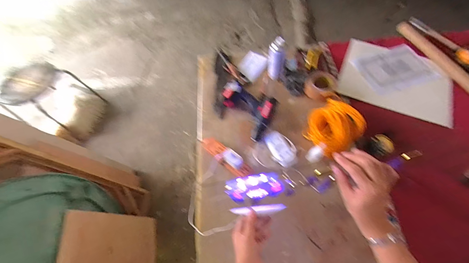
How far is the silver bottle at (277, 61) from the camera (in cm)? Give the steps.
Endpoints: (277, 36), (275, 80)
Real size ≈ 17.9 cm
Size in the image = sqrt((277 - 275)^2 + (80 - 36)^2) = 44 px
Focal length ≈ 220 px
Distance from the camera = focal length * real size / size in the image = 220 * 17.9 / 44 = 89.5 cm
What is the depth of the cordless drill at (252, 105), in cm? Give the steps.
Endpoints: (218, 96), (270, 122)
Real size ≈ 22.6 cm
Size in the image = sqrt((270 - 218)^2 + (122 - 96)^2) = 58 px
Distance from the camera = focal length * real size / size in the image = 220 * 22.6 / 58 = 85.7 cm
